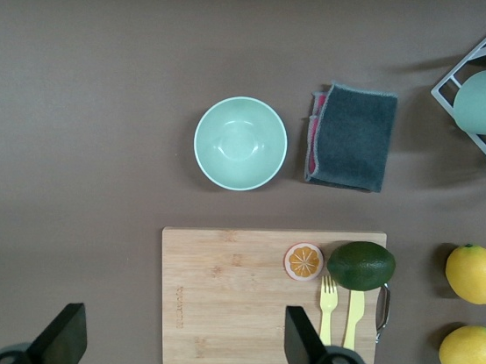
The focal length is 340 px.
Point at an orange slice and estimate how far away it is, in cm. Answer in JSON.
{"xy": [303, 261], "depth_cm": 49.5}
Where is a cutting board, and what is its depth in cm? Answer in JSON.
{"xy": [229, 289], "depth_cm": 50.6}
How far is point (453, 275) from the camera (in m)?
0.483
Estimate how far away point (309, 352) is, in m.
0.114
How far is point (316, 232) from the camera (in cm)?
49.5
